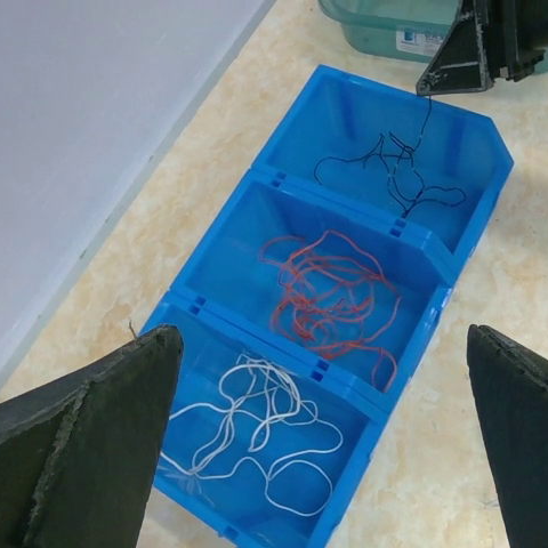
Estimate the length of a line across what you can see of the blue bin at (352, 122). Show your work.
True span ≈ 24.6 cm
Edges: (295, 99), (491, 212)
Apparent span = √((491 − 295)² + (212 − 99)²) = 226 px
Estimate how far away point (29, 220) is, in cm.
58.6
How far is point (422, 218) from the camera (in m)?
0.590
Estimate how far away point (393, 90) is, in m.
0.531
